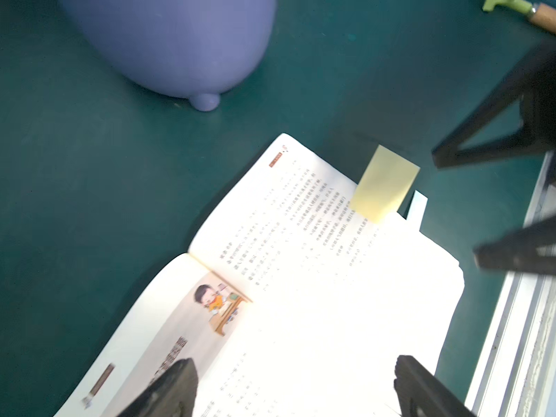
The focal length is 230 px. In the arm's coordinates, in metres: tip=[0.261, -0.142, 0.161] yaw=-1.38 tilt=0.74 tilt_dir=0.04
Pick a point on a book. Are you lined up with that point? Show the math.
Book: at (301, 293)
Spot straight below the gripper: (279, 313)
Offset right in the image ≈ 0.022 m
Offset up in the image ≈ 0.016 m
Image right, in the arm's axes = (cos(yaw), sin(yaw)) = (cos(-1.38), sin(-1.38)) = (0.190, -0.982)
Image up, in the arm's axes = (-sin(yaw), cos(yaw)) = (0.982, 0.190)
Move = offset right * image right + offset up * image up = 0.022 * (0.190, -0.982) + 0.016 * (0.982, 0.190) = (0.020, -0.019) m
Target = tip + move = (0.261, -0.142) + (0.020, -0.019) = (0.281, -0.161) m
Length of the move = sqrt(0.020^2 + (-0.019)^2) = 0.028 m
Lined up (within 0.02 m)? 0.028 >= 0.02, so no
